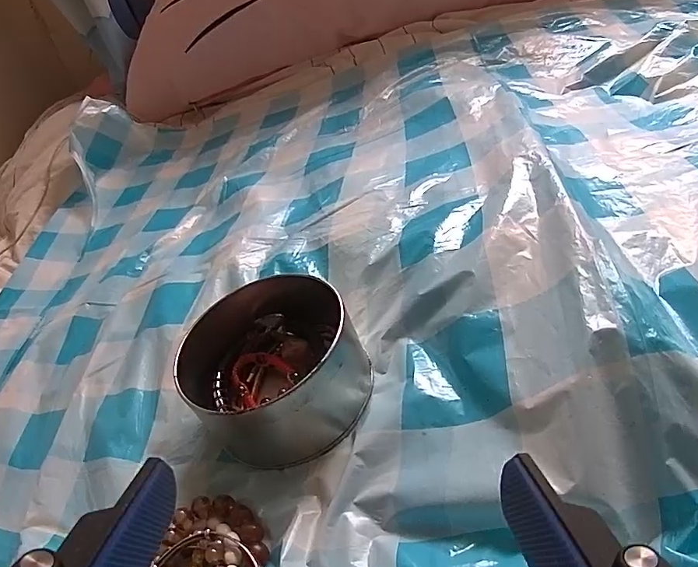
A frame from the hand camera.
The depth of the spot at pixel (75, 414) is 0.302 m.
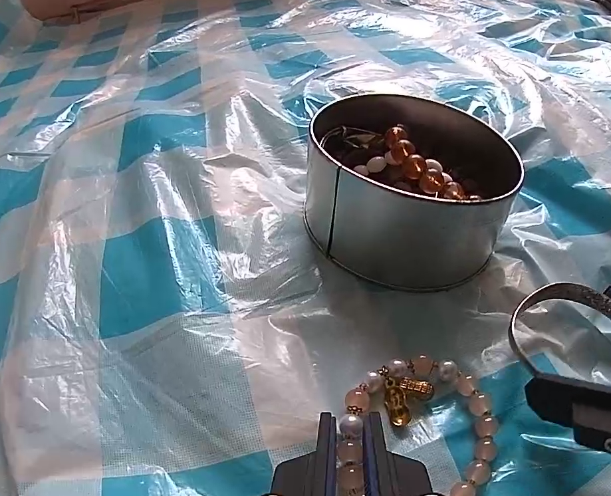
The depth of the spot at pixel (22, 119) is 0.315 m.
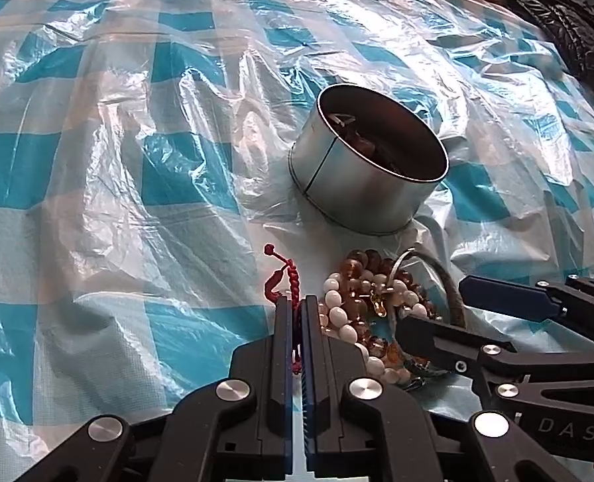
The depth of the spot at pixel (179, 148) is 0.225 m.
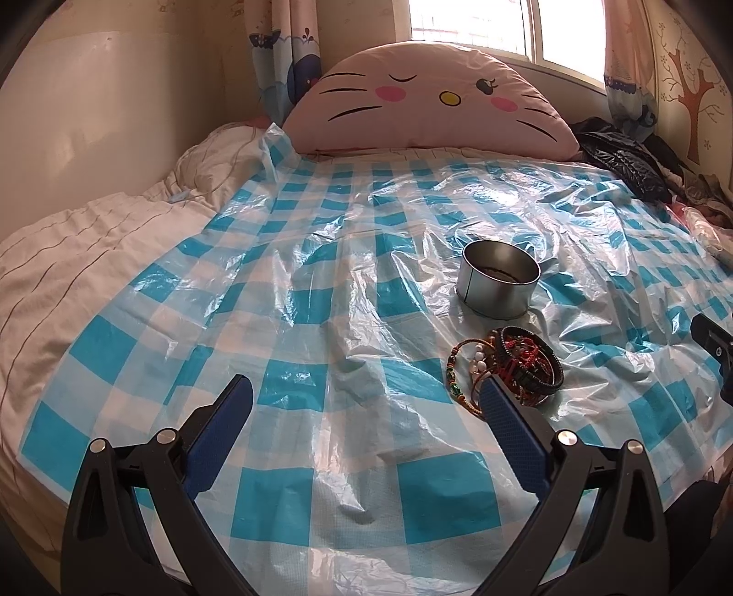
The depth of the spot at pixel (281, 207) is 0.556 m.
